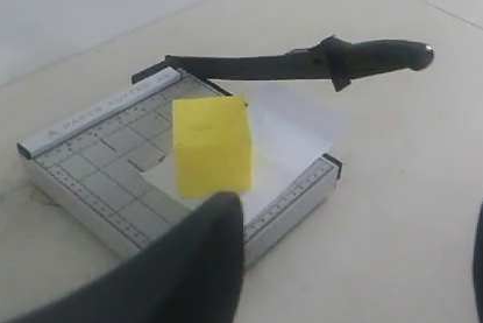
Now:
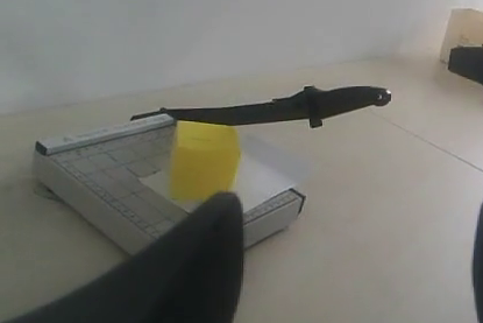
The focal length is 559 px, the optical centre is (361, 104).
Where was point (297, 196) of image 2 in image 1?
[333, 164]
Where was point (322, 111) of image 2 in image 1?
[349, 68]
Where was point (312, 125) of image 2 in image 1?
[336, 87]
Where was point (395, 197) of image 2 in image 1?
[455, 129]
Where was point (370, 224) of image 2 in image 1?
[426, 176]
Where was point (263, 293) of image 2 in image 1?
[302, 302]
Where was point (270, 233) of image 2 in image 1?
[306, 213]
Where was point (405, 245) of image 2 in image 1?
[470, 200]
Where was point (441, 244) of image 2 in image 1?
out of view
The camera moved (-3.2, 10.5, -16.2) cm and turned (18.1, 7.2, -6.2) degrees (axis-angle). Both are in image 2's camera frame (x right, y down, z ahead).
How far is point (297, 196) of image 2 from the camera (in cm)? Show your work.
Same point in image 1: (333, 164)
Lens distortion: small
Corrected for the turn = (333, 164) rotated by (-18.1, -7.2, 6.2) degrees = (238, 350)
Shift in y = 350 - 196 = 154 px
Pixels from centre = 350 - 104 = 246 px
Depth = (focal length * move down - pixels from centre * move ahead) / shift = (559 * 10.5 - 246 * (-16.2)) / 154 = (5869.5 - (-3985.2)) / 154 = 9854.7 / 154 = 64.0 cm
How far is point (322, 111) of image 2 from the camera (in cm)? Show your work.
Same point in image 1: (349, 68)
Lens distortion: small
Corrected for the turn = (349, 68) rotated by (-18.1, -7.2, 6.2) degrees = (271, 243)
Shift in y = 243 - 111 = 132 px
Pixels from centre = 243 - 104 = 139 px
Depth = (focal length * move down - pixels from centre * move ahead) / shift = (559 * 10.5 - 139 * (-16.2)) / 132 = (5869.5 - (-2251.8)) / 132 = 8121.3 / 132 = 61.5 cm
